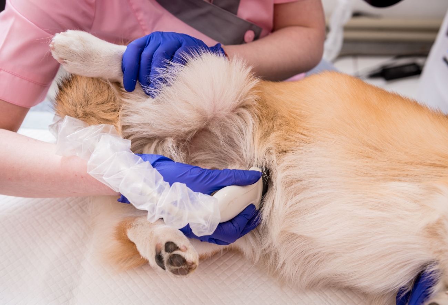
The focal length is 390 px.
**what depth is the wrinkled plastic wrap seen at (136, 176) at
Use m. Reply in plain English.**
From the viewpoint of this photo, the wrinkled plastic wrap seen at (136, 176) is 0.506 m away.

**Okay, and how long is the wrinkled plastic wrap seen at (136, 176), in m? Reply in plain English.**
The longest visible dimension of the wrinkled plastic wrap seen at (136, 176) is 0.250 m.

